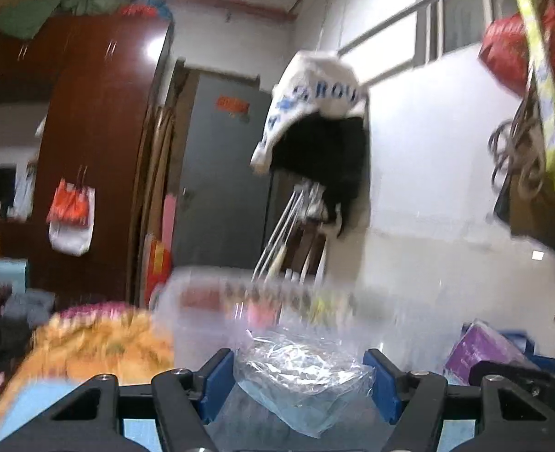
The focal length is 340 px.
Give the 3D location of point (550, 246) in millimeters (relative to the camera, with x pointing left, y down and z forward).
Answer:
(-511, 16, 495)

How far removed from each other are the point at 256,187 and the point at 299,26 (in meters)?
1.539

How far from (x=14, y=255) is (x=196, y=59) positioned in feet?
7.192

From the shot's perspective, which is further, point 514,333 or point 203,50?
point 203,50

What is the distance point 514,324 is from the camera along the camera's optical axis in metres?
0.670

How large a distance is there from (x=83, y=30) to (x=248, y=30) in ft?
4.978

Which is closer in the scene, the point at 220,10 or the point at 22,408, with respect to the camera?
the point at 22,408

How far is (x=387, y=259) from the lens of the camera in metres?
1.256

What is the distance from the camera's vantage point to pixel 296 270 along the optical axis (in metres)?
1.863

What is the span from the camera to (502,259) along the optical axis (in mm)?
750

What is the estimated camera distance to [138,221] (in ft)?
8.136

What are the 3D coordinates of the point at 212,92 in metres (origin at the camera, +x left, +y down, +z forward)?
(0.541, -1.105, 2.645)

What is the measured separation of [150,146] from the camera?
2.551 m

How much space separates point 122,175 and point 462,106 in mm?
2078

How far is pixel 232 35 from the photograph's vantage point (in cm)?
285.4

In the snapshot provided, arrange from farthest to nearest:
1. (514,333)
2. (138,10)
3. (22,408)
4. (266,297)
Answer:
(138,10)
(514,333)
(266,297)
(22,408)

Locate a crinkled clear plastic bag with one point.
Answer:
(303, 379)

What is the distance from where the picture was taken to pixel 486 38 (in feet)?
2.112
